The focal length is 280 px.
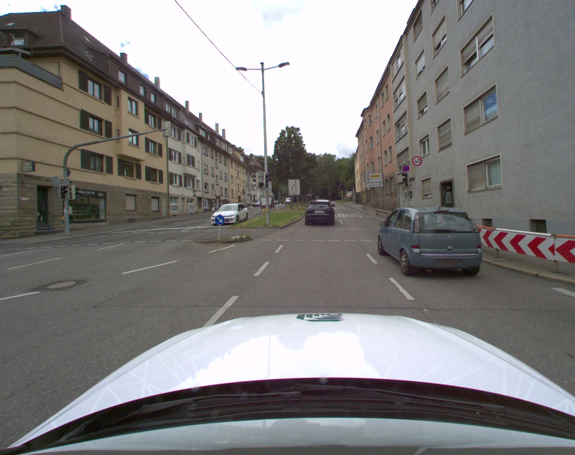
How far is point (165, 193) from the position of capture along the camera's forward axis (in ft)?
113

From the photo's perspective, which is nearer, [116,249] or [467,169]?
[116,249]

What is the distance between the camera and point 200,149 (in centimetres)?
4392

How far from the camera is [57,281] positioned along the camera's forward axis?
6.84 m

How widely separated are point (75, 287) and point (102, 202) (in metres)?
22.3

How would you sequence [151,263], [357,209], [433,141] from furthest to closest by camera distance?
[357,209]
[433,141]
[151,263]

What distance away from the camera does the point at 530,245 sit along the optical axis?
21.2 feet

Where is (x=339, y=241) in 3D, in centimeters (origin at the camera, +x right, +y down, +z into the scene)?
(222, 57, 1172)

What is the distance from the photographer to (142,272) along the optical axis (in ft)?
23.8

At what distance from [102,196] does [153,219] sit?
20.6ft

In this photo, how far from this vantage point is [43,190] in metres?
20.6

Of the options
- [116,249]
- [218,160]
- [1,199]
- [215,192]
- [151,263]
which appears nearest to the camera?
[151,263]

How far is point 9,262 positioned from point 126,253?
10.5 ft

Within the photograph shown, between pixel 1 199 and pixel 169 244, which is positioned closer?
pixel 169 244

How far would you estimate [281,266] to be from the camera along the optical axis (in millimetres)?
7488

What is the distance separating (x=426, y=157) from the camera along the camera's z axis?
16987mm

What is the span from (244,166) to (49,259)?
2391 inches

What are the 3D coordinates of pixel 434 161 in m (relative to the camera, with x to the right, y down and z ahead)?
(8.85, -3.87, 15.85)

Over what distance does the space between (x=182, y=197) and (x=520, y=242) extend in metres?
38.1

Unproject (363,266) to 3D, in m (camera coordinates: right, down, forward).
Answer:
(2.04, 1.00, 7.38)

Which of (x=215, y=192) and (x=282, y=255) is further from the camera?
(x=215, y=192)

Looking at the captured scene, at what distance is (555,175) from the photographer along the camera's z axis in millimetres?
7405

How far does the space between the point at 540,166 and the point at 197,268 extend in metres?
10.5
